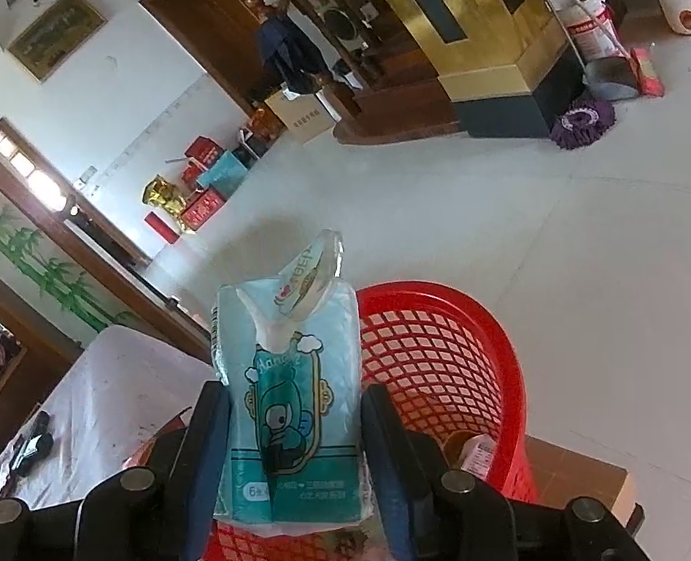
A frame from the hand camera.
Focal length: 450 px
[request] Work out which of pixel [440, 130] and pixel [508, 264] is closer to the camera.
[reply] pixel [508, 264]
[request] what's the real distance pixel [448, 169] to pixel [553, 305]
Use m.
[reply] 1.00 m
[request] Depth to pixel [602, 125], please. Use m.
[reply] 1.44 m
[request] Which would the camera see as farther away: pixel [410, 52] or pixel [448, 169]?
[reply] pixel [410, 52]
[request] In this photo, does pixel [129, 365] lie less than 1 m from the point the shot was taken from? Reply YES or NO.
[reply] YES
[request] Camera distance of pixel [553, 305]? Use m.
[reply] 1.16 m
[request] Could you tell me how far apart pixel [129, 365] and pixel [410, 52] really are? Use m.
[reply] 2.53 m
